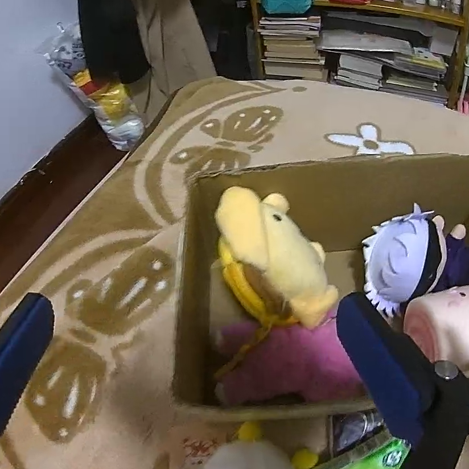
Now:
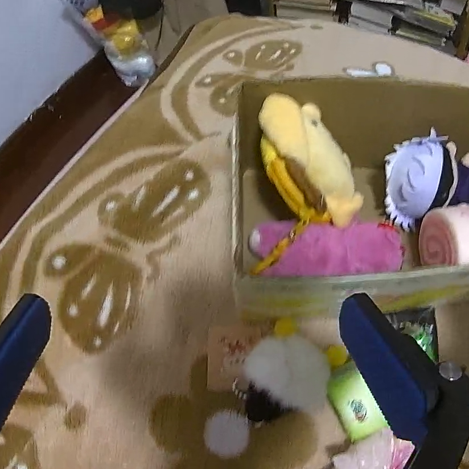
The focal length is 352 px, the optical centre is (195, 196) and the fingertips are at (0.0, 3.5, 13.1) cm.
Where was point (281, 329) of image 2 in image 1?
[245, 434]
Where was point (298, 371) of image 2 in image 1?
out of view
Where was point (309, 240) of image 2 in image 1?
[272, 347]
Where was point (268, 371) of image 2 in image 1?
out of view
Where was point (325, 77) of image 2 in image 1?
[291, 163]
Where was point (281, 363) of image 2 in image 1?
out of view
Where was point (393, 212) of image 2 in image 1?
[374, 298]
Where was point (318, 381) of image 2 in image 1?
out of view
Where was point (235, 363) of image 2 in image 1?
[198, 464]
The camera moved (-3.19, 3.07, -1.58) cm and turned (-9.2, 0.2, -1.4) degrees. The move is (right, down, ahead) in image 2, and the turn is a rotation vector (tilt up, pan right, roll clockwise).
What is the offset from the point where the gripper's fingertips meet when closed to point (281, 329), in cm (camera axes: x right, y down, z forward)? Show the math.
In image 1: (245, 434)
Lens distortion: large, but it mostly cancels out here
Without the rotation = (245, 434) rotated by (9.2, -0.2, 1.4) degrees = (235, 360)
Parallax in x = 235 - 281 = -46 px
Pixels from centre = 235 - 195 = 40 px
Depth = (focal length * move right - pixels from centre * move ahead) / parallax = (352 * (-3.19) - 40 * (-1.58)) / (-46) = (-1122.88 - (-63.2)) / (-46) = -1059.68 / (-46) = 23.0 cm
Right of the camera ~ 6.0 cm
Down from the camera ~ 9.4 cm
From the fingertips = (right, down, depth) - fingertips = (6.0, 9.4, 23.0) - (0.0, 3.5, 13.1) = (6.0, 5.9, 9.9) cm
Would the fingertips close on that exact spot? no
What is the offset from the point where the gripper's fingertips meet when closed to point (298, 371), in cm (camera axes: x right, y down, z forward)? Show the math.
In image 1: out of view, so can't triangulate
Depth ~ 19.0 cm
Right of the camera ~ 6.3 cm
Down from the camera ~ 10.7 cm
From the fingertips = (right, down, depth) - fingertips = (6.3, 10.7, 19.0) - (0.0, 3.5, 13.1) = (6.3, 7.2, 5.9) cm
Would the fingertips close on that exact spot? no
